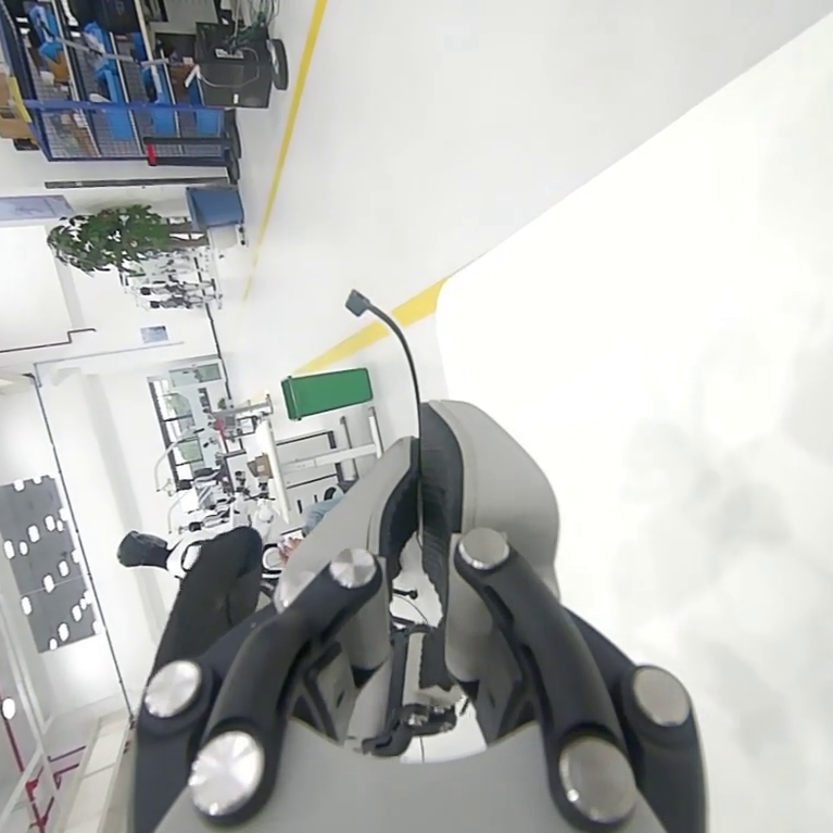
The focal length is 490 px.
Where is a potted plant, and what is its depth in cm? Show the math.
Location: (121, 236)
Edges: (56, 257), (186, 227)
Size in the image = sqrt((186 - 56)**2 + (257 - 227)**2) = 133 px
Real size ~ 123.2 cm
Distance from the camera = focal length * real size / size in the image = 490 * 123.2 / 133 = 453.9 cm
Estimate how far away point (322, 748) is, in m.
0.061
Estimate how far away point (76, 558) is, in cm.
568.3
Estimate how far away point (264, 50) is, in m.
2.864
